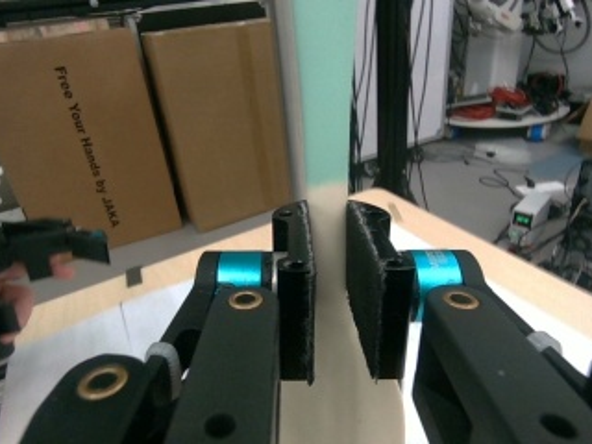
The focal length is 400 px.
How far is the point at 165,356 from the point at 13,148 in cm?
187.7

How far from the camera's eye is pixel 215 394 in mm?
47

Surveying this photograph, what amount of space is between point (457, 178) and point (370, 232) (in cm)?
235.4

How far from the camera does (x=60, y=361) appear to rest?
1.370 feet

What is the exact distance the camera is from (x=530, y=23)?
2476mm

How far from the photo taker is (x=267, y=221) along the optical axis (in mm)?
2046

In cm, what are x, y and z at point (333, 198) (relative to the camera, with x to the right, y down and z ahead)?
(0.9, -0.5, 9.4)

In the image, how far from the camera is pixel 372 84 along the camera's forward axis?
155.4 cm

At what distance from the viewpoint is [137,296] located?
52.7 cm

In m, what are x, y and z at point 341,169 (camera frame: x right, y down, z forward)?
(0.010, -0.012, 0.092)

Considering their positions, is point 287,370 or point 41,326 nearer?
point 287,370

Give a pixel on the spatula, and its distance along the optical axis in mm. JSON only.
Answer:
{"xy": [324, 91], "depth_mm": 87}

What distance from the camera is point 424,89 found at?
7.363 ft

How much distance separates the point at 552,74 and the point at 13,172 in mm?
3313

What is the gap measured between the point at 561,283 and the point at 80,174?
1.77 meters

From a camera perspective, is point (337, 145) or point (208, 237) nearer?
point (337, 145)

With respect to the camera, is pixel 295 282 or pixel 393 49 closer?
pixel 295 282

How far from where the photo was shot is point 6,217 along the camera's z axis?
212.6 centimetres
